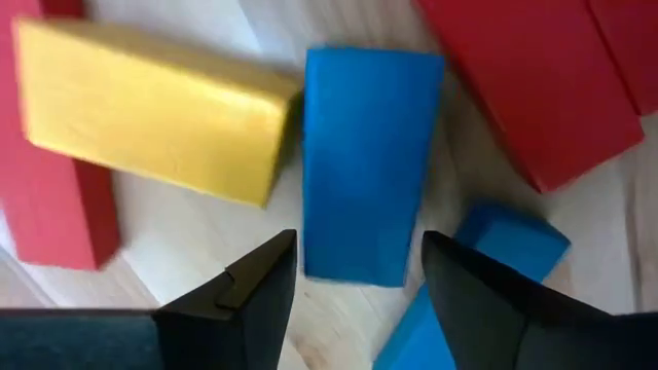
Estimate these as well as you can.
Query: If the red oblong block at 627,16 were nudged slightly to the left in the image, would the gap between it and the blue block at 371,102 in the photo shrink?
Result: yes
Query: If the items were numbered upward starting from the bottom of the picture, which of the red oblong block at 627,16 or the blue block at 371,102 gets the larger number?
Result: the red oblong block
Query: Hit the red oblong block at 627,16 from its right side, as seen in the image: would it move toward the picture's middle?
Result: yes
